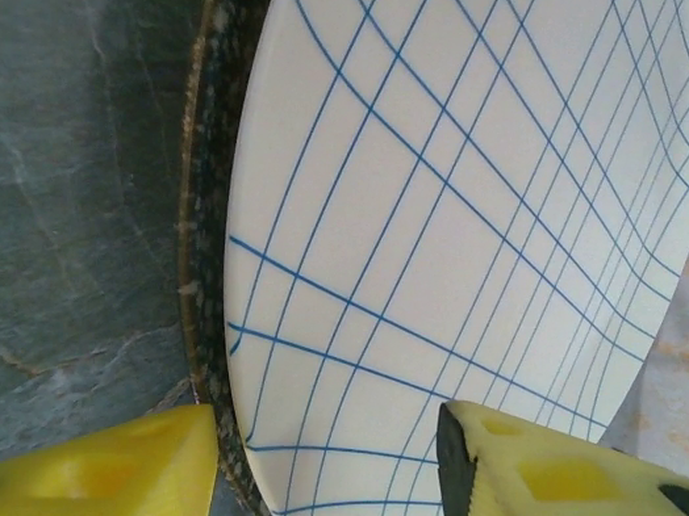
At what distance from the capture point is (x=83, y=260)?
0.096 m

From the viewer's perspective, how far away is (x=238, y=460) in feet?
0.348

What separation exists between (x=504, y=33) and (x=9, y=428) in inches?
5.73

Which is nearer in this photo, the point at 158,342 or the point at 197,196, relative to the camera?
the point at 197,196

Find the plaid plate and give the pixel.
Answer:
[471, 184]

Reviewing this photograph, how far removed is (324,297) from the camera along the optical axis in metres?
0.114

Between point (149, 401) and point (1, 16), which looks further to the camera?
point (149, 401)

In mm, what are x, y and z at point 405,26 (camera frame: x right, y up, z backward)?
(13, 50, -110)

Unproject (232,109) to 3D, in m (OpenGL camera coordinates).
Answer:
(-0.019, 0.025, -0.086)

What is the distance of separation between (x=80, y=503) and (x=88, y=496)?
0.015 metres

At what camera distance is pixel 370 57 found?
4.11 inches

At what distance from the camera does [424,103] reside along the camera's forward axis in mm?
122

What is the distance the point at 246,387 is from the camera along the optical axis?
0.099 m

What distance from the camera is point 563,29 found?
0.152m

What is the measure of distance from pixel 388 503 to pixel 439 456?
6.8 centimetres

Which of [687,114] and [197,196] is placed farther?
[687,114]

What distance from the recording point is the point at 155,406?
0.383 ft

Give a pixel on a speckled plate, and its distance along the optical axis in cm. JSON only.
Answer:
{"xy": [211, 172], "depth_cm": 8.4}

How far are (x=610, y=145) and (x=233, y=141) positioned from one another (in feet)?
0.530
